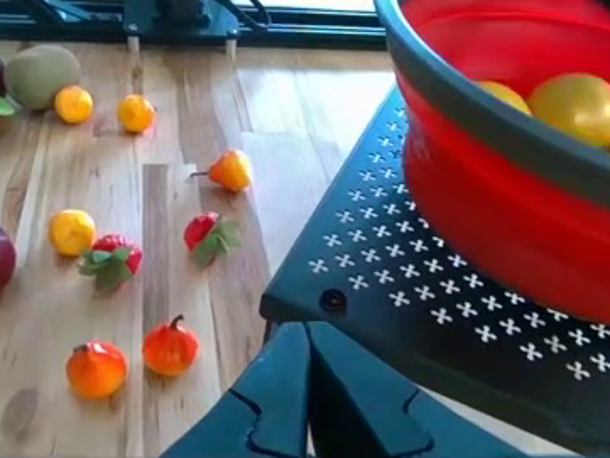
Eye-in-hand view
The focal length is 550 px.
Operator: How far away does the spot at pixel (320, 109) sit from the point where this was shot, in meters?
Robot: 0.557 meters
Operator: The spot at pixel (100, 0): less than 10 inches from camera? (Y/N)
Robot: N
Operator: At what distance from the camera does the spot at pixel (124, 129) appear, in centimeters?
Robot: 48.3 centimeters
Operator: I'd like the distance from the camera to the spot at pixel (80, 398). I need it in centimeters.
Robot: 29.2 centimeters
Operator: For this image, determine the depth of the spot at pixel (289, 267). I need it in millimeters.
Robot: 204 millimeters
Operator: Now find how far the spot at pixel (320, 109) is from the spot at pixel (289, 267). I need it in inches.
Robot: 14.9 inches
